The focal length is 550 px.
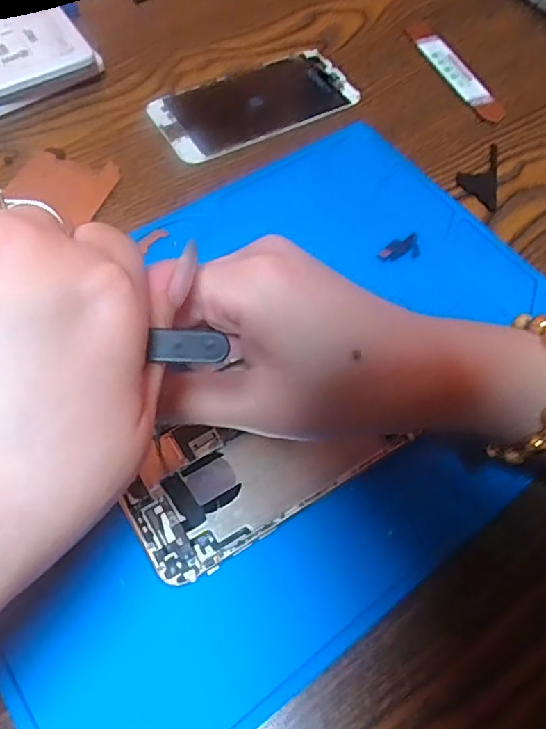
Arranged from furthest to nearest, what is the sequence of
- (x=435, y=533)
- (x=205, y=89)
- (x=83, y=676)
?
(x=205, y=89) → (x=435, y=533) → (x=83, y=676)

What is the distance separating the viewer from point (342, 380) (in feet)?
0.581

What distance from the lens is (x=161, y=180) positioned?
1.089 feet

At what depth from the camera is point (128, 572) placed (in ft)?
0.732

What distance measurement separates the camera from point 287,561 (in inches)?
9.04

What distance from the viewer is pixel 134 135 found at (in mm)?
349

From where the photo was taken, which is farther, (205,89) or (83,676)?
(205,89)

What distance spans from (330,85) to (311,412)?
29.2 cm

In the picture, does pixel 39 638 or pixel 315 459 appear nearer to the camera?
pixel 39 638

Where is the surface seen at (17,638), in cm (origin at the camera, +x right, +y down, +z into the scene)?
(-9.8, 10.5, 21.1)

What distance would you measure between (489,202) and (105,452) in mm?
301

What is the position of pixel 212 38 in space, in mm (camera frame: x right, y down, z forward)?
(-44, -236, 401)

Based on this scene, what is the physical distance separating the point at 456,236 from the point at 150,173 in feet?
0.611

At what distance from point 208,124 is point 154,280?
24.6 centimetres

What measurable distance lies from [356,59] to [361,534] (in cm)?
33.7

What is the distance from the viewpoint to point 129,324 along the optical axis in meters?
0.123

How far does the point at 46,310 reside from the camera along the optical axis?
0.109 meters

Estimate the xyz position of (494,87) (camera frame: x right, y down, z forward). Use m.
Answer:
(0.159, -0.198, 0.396)

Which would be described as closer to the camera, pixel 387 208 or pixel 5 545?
pixel 5 545

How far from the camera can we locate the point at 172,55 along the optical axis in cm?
39.0

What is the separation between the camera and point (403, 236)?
1.044 feet

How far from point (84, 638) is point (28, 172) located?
25.7cm

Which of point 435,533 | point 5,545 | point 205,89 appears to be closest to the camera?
point 5,545
